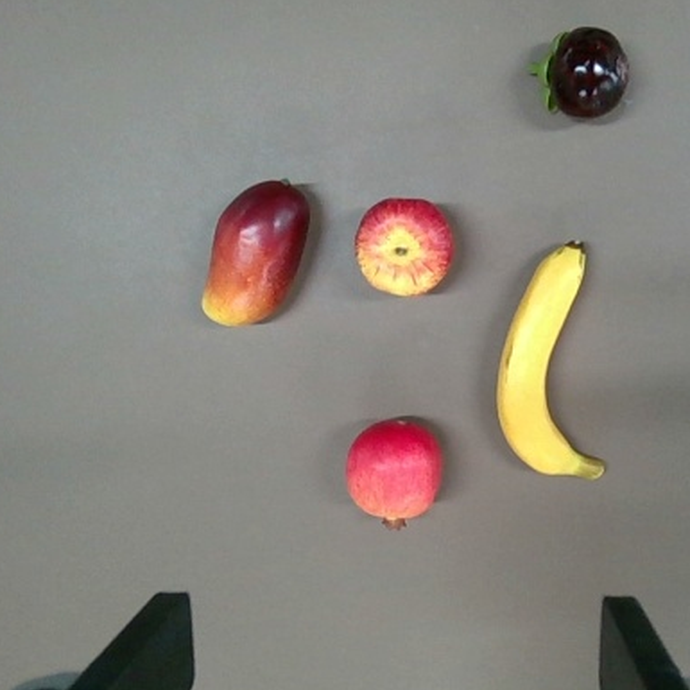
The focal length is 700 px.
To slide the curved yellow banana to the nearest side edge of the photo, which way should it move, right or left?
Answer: right
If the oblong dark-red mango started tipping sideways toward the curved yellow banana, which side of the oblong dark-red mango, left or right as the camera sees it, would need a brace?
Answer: right
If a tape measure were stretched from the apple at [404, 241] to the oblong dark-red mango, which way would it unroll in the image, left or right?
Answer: left
